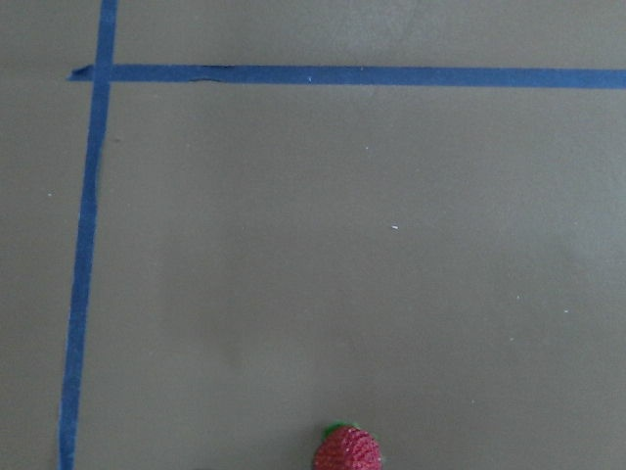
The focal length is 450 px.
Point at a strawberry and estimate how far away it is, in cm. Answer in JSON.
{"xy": [348, 447], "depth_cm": 19.7}
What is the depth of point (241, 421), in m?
0.223
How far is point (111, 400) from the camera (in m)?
0.228
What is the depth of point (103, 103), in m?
0.243
